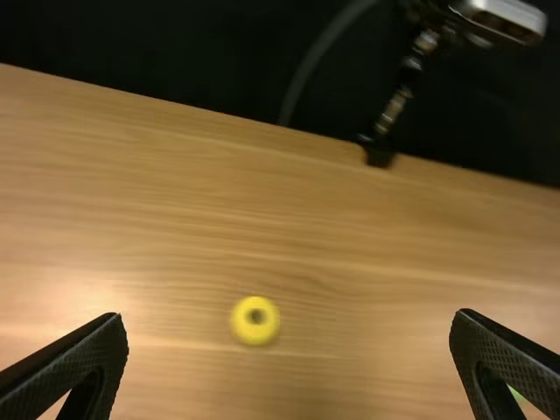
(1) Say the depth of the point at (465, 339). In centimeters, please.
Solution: 7.4 centimeters
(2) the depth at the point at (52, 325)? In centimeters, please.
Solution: 29.9 centimeters
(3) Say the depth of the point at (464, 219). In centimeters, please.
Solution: 54.3 centimeters
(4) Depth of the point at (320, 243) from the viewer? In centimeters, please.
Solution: 43.5 centimeters
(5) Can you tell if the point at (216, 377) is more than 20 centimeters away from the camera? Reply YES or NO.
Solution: YES
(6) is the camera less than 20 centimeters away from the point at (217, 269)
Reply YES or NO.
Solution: NO
